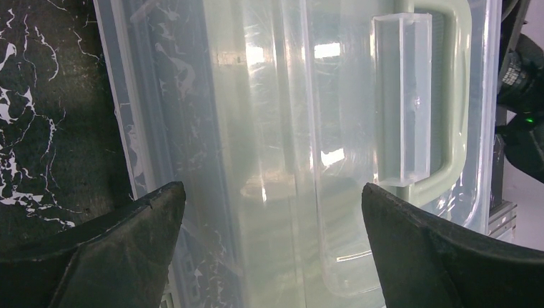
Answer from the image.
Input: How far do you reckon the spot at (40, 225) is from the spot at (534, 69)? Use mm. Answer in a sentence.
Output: As the crow flies, the spot at (40, 225) to the spot at (534, 69) is 481 mm.
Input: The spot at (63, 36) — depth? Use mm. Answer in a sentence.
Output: The spot at (63, 36) has a depth from the camera of 244 mm.
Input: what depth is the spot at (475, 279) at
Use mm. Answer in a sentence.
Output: Seen from the camera, the spot at (475, 279) lies at a depth of 63 mm.
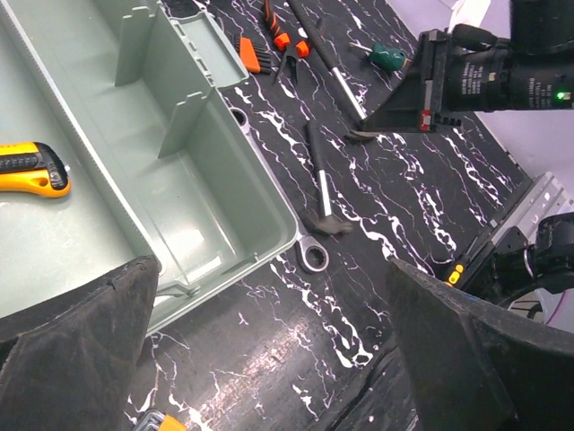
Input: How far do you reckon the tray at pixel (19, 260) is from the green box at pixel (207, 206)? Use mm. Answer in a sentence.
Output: As the crow flies, the tray at pixel (19, 260) to the green box at pixel (207, 206) is 217 mm.
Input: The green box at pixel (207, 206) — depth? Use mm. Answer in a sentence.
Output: The green box at pixel (207, 206) has a depth from the camera of 430 mm.
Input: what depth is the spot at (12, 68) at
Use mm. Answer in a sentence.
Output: Seen from the camera, the spot at (12, 68) lies at a depth of 264 mm.
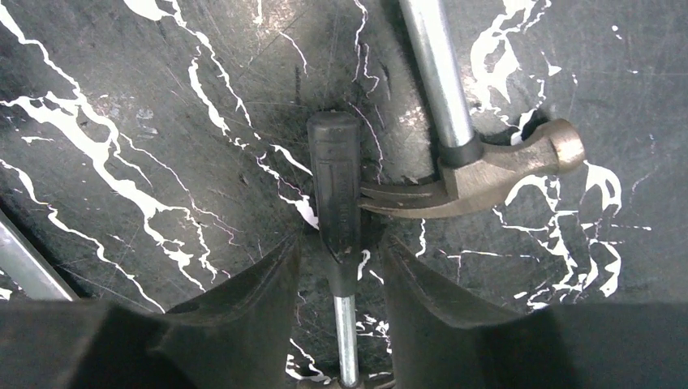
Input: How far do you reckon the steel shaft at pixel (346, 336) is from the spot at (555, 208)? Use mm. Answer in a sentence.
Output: As the crow flies, the steel shaft at pixel (346, 336) to the spot at (555, 208) is 115 mm.
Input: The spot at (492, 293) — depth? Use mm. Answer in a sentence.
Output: The spot at (492, 293) has a depth from the camera of 177 mm.
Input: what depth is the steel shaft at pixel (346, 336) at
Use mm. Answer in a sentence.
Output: Seen from the camera, the steel shaft at pixel (346, 336) lies at a depth of 176 mm.
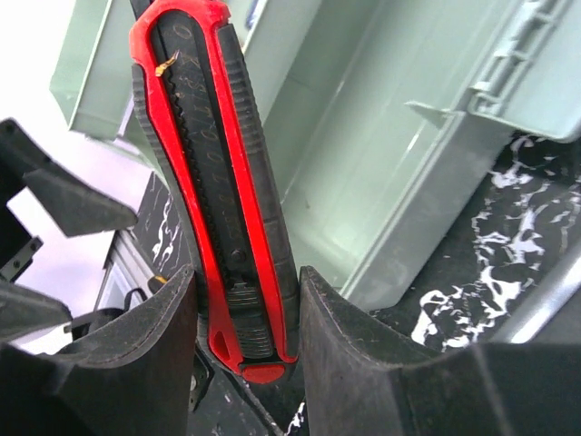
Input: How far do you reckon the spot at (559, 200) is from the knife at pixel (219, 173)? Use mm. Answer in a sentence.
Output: As the crow flies, the spot at (559, 200) to the knife at pixel (219, 173) is 268 mm.
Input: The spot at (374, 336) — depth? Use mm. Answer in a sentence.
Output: The spot at (374, 336) has a depth from the camera of 82 mm.
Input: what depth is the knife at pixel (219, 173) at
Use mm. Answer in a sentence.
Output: Seen from the camera, the knife at pixel (219, 173) lies at a depth of 112 mm.
